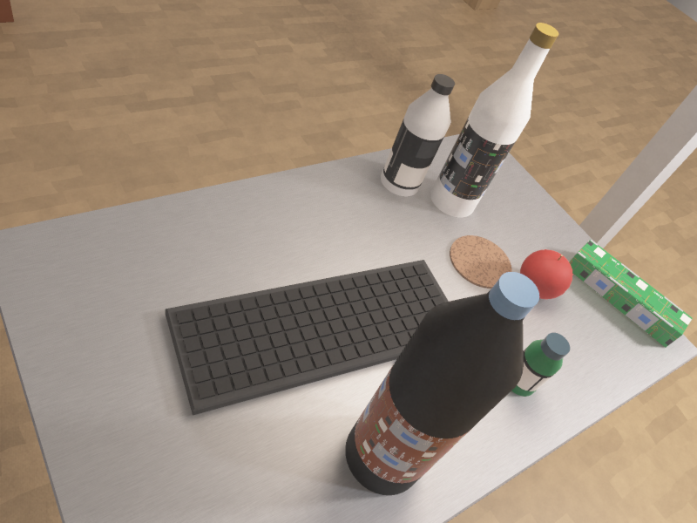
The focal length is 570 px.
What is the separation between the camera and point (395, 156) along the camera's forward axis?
2.807 ft

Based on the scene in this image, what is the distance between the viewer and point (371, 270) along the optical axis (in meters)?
0.765

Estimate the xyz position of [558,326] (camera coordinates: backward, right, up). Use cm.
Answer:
(-80.8, 29.8, -9.2)

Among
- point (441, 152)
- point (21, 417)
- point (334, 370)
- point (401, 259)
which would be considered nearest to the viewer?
point (334, 370)

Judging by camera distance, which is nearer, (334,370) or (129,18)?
(334,370)

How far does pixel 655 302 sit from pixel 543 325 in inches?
7.28

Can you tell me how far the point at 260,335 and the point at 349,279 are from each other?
14.8cm

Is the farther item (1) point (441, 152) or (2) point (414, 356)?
(1) point (441, 152)

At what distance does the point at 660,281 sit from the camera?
7.743ft

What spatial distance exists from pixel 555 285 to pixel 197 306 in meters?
0.480

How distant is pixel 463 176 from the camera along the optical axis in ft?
2.754

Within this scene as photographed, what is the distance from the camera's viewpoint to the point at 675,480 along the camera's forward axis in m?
1.768

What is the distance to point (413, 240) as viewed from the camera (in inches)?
33.15

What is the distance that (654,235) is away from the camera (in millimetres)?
2549

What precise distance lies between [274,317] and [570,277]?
41.9 cm

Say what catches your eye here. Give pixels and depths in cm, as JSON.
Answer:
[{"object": "bottle", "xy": [491, 130], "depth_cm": 77.4}, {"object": "coaster", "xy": [479, 261], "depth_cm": 84.4}]

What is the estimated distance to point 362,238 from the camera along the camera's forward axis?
0.817m

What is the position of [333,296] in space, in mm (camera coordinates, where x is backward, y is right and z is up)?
(-717, -19, -45)
